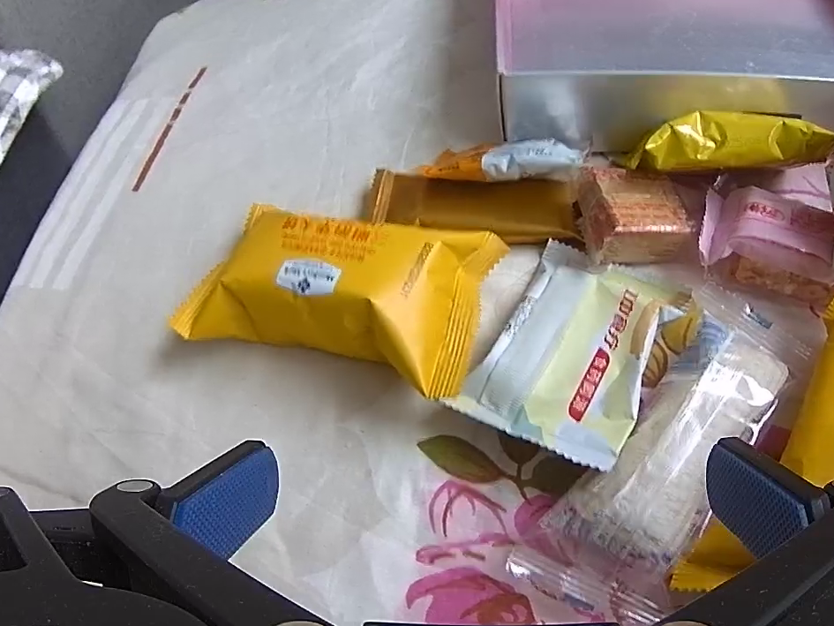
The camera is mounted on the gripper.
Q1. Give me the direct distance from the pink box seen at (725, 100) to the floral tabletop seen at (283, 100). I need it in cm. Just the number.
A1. 23.2

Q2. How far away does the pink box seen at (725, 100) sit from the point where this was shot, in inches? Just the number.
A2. 10.7

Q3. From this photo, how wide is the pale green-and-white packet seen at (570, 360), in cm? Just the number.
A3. 5.2

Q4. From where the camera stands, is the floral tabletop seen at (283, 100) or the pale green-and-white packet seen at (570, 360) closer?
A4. pale green-and-white packet

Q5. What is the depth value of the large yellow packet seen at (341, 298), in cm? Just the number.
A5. 21.4

